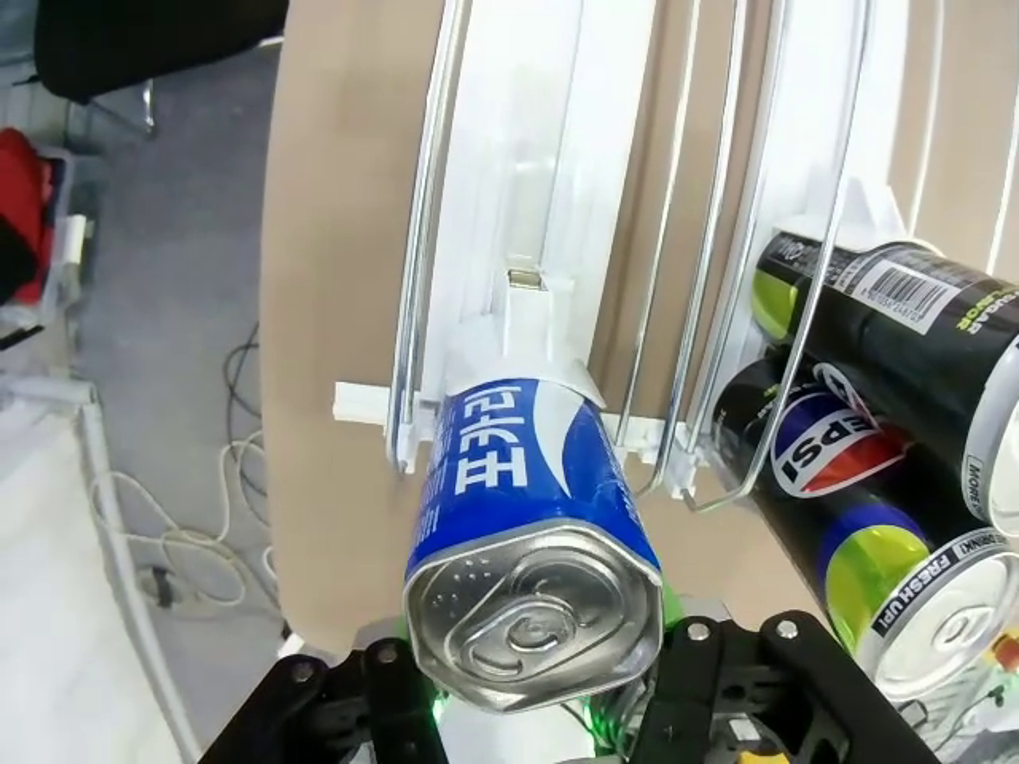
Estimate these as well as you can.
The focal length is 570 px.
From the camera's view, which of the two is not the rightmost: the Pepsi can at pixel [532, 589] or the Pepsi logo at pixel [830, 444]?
the Pepsi can
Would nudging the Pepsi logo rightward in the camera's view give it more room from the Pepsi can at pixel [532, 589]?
yes
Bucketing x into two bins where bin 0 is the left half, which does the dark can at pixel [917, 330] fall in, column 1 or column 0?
column 1
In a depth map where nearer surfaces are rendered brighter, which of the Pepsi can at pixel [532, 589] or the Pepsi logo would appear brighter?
the Pepsi can
